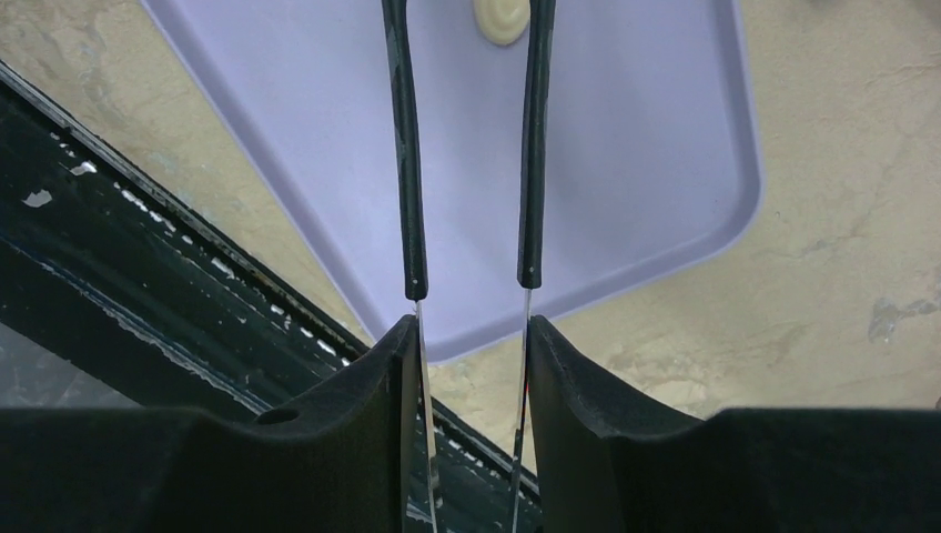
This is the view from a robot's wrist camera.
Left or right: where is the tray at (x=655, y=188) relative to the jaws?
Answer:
I'd say right.
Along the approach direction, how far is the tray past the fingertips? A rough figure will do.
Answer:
I'd say 107 millimetres.
